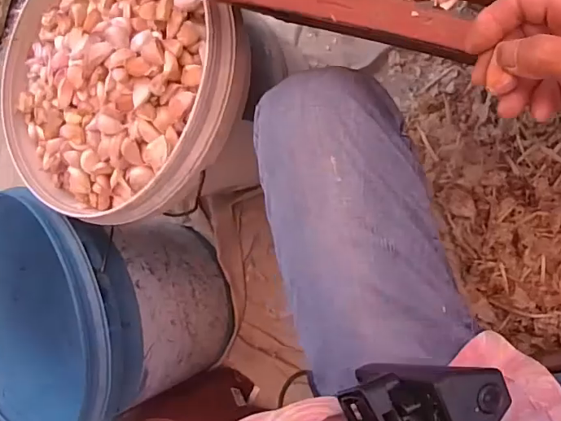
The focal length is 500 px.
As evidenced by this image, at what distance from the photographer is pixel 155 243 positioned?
689 millimetres

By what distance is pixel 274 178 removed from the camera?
0.380 metres

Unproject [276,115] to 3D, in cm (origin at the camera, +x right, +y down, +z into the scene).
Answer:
(-0.4, -6.9, 36.9)

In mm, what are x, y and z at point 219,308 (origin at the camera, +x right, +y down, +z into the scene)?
(-99, 152, 776)

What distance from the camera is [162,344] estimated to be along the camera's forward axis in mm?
626

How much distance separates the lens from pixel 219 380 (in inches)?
34.78

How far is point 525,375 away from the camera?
343 mm

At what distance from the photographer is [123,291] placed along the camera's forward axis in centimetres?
55.7

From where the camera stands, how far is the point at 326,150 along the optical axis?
0.354 m

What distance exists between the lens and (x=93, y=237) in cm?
55.1

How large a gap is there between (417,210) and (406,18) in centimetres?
15.4

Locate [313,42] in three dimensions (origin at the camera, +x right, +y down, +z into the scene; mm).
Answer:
(47, -266, 769)

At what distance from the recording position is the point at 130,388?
1.841 feet
